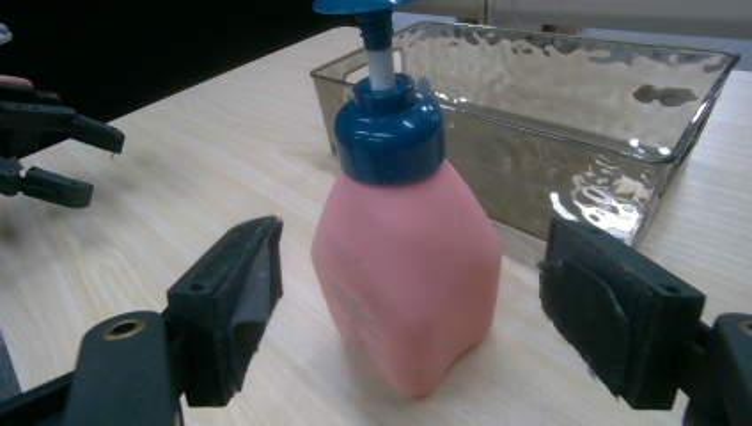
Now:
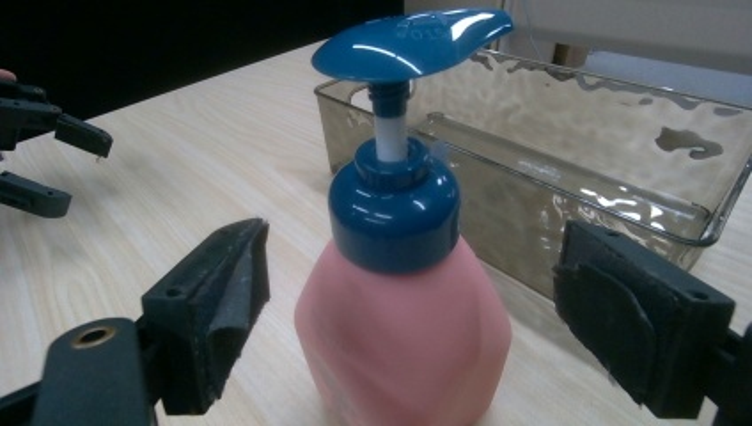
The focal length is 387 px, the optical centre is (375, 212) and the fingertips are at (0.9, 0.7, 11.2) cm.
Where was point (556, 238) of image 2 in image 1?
[540, 180]
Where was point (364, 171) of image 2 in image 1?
[361, 101]
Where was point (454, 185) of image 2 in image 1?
[439, 112]
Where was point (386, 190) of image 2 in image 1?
[382, 115]
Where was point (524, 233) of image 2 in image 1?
[512, 181]
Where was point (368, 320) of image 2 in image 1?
[374, 231]
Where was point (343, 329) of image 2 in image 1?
[354, 242]
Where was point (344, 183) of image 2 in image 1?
[346, 116]
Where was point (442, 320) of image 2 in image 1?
[437, 227]
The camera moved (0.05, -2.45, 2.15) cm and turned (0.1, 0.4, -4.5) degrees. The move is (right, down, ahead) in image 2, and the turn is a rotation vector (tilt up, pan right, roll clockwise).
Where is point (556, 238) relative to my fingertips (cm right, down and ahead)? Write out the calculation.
Match in image 1: (540, 180)
Lens distortion: small
With the camera's turn undone = (540, 180) rotated by (-0.1, -0.4, 4.5) degrees = (539, 194)
Parallax in y = 194 − 238 = -44 px
Pixels from centre = 194 − 212 = -18 px
Depth = (focal length × move down − pixels from centre × move ahead) / parallax = (387 × (-2.45) − (-18) × 2.15) / (-44) = (-948.15 − (-38.7)) / (-44) = -909.45 / (-44) = 20.7 cm
Right of the camera = (x − centre x) × depth / focal length = (556 − 375) × 20.7 / 387 = 9.7 cm
Down from the camera = (y − centre y) × depth / focal length = (238 − 212) × 20.7 / 387 = 1.4 cm
Offset = (right, down, depth) − fingertips = (9.7, 1.4, 20.7) − (0.9, 0.7, 11.2) = (8.8, 0.7, 9.5) cm
Is that point where the fingertips would close? no
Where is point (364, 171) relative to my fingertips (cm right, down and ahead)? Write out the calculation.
Match in image 1: (361, 101)
Lens distortion: small
With the camera's turn undone = (361, 101) rotated by (-0.1, -0.4, 4.5) degrees = (367, 101)
Parallax in y = 101 − 171 = -70 px
Pixels from centre = 101 − 212 = -111 px
Depth = (focal length × move down − pixels from centre × move ahead) / parallax = (387 × (-2.45) − (-111) × 2.15) / (-70) = (-948.15 − (-238.65)) / (-70) = -709.5 / (-70) = 10.1 cm
Right of the camera = (x − centre x) × depth / focal length = (364 − 375) × 10.1 / 387 = -0.3 cm
Down from the camera = (y − centre y) × depth / focal length = (171 − 212) × 10.1 / 387 = -1.1 cm
Offset = (right, down, depth) − fingertips = (-0.3, -1.1, 10.1) − (0.9, 0.7, 11.2) = (-1.2, -1.8, -1.1) cm
Is that point where the fingertips would close? no
